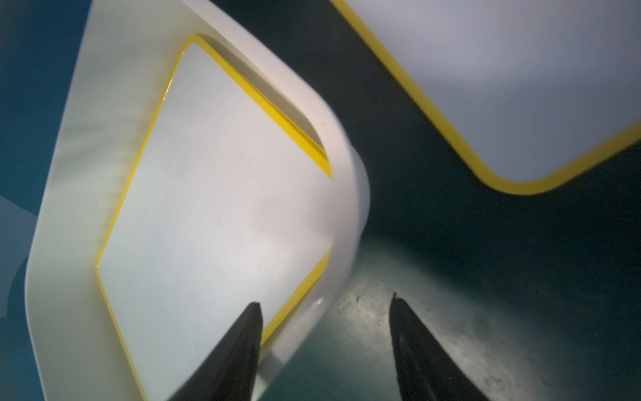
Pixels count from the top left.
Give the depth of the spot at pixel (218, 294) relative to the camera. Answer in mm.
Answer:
Around 175 mm.
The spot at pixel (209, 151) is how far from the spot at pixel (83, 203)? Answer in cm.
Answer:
Roughly 15.4 cm.
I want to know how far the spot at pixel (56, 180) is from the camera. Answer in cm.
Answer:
Somewhere near 19.3 cm.
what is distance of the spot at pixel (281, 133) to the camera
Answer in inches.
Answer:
It's 5.9 in away.
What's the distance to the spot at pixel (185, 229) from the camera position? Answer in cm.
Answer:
Somewhere near 19.4 cm.
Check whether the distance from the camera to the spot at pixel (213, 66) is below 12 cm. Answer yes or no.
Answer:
no
